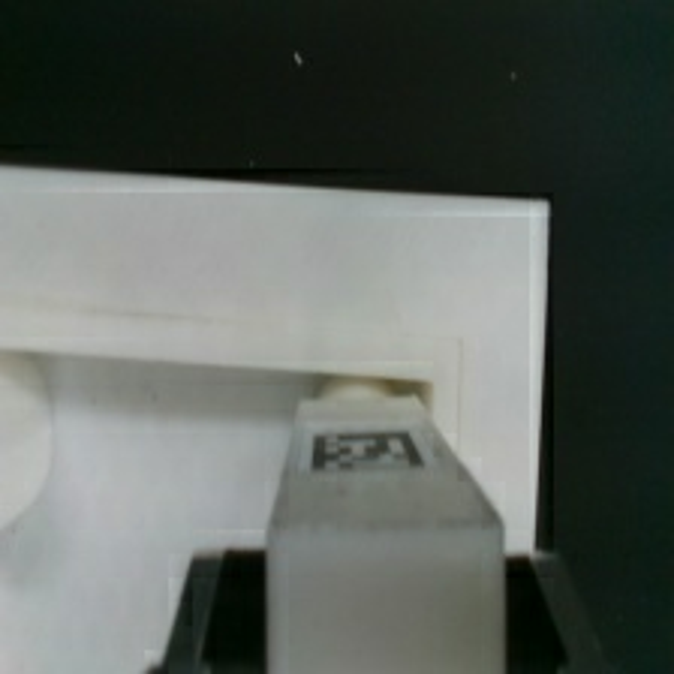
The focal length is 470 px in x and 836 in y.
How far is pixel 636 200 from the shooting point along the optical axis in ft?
0.467

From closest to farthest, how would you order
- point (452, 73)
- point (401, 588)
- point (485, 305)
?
point (401, 588)
point (485, 305)
point (452, 73)

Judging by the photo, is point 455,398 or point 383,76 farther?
point 383,76

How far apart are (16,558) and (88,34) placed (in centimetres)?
9.8

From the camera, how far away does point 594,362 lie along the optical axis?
0.480 feet

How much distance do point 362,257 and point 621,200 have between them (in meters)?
0.083

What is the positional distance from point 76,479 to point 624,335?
173 millimetres

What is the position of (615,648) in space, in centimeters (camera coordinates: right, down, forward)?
(8.8, 5.7, 15.3)

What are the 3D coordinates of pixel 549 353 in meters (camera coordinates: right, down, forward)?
(0.064, 0.004, 0.147)

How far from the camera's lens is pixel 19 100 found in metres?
0.146

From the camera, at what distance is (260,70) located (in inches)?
5.66

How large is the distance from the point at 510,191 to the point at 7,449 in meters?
0.159

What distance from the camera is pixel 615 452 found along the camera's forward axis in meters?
0.148

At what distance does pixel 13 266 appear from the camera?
0.406ft

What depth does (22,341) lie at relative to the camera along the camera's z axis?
0.408 ft

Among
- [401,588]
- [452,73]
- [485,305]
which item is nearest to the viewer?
[401,588]

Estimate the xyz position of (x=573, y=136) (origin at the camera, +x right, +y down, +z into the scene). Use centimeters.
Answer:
(6.9, -3.3, 14.2)

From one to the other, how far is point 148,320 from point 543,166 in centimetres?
11.5

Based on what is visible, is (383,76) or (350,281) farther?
(383,76)

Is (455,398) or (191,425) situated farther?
(191,425)

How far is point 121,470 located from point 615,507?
156mm

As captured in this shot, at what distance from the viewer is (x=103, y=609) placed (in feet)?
0.512

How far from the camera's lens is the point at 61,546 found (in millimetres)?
155
